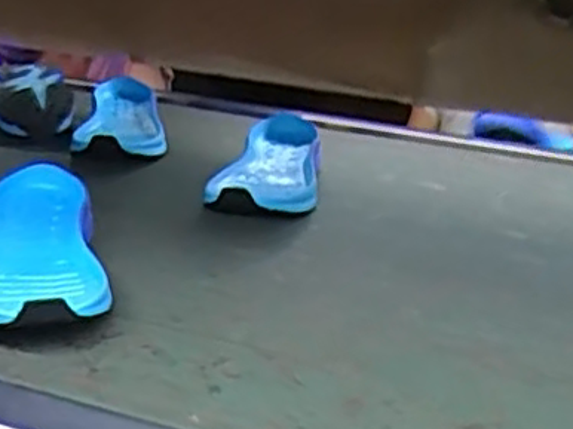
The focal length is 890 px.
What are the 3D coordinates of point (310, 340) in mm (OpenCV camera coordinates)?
(16, 85, 595)

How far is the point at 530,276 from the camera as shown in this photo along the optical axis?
72.3cm

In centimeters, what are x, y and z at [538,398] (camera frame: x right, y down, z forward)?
(15.4, 11.3, 53.8)

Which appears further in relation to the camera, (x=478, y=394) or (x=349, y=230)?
(x=349, y=230)

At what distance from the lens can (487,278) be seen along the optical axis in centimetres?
71.2

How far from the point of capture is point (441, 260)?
2.446ft

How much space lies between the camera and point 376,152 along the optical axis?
1095 mm

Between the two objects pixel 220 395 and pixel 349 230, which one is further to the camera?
pixel 349 230

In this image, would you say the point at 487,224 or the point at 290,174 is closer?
the point at 487,224

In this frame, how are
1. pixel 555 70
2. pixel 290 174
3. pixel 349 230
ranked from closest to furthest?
pixel 555 70
pixel 349 230
pixel 290 174

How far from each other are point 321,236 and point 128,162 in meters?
0.259

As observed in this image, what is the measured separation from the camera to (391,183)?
3.188 feet

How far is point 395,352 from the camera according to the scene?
583mm

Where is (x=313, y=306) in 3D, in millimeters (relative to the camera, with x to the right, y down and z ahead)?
(20, 68, 650)

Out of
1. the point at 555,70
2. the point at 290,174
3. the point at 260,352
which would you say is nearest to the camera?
the point at 555,70

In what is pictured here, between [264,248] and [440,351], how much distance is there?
22.6 cm

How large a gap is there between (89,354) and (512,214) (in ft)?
1.584

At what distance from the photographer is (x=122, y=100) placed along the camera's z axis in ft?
3.707

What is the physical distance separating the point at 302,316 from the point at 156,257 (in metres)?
0.151

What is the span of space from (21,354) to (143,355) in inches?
3.04

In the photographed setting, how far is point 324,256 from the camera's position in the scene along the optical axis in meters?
0.753

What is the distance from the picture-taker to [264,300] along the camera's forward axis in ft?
2.157

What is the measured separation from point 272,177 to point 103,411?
1.465 ft
